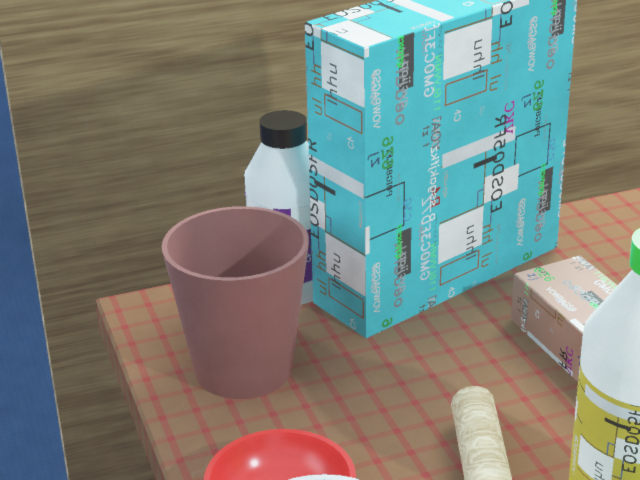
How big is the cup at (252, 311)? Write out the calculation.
Actual size: about 11.4 cm
Endpoints: (225, 207), (274, 390)
Apparent size = sqrt((274 - 225)^2 + (390 - 207)^2) = 189 px
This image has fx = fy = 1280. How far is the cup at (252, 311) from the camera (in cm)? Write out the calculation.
Distance = focal length * actual size / apparent size = 1280 * 11.4 / 189 = 77.2 cm
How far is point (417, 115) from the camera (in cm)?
76.4
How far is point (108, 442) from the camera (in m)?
1.326
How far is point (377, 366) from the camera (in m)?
0.790
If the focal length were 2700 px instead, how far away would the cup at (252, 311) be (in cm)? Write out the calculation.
Distance = focal length * actual size / apparent size = 2700 * 11.4 / 189 = 162.9 cm
